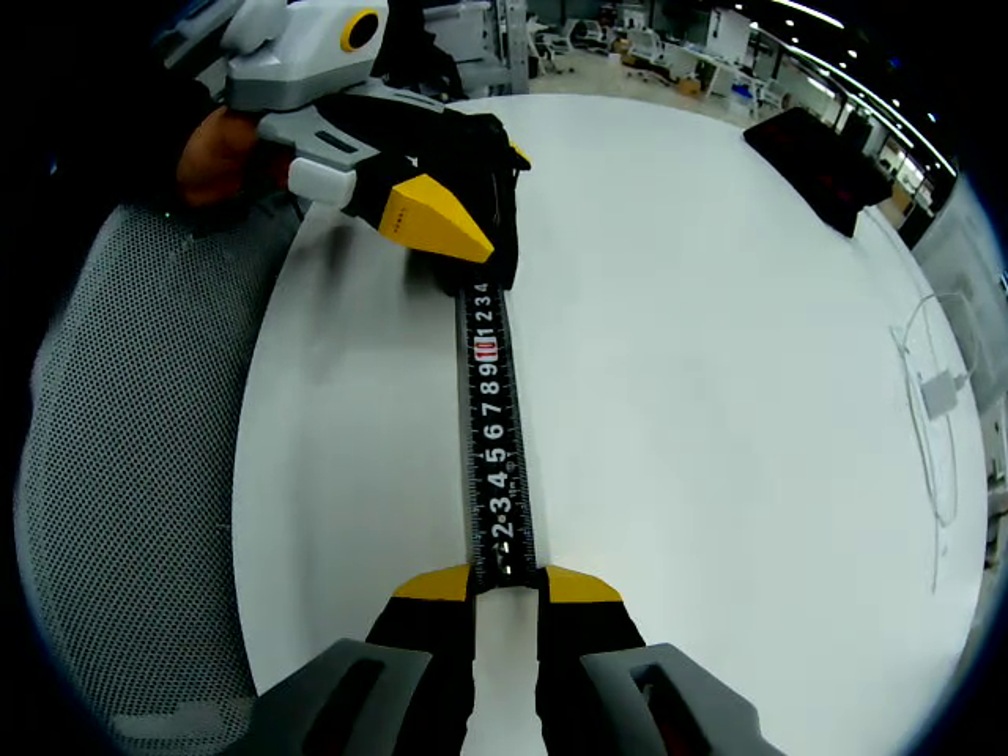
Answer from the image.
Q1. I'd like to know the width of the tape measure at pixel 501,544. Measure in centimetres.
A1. approximately 2.1 centimetres

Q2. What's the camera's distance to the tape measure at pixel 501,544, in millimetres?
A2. approximately 110 millimetres

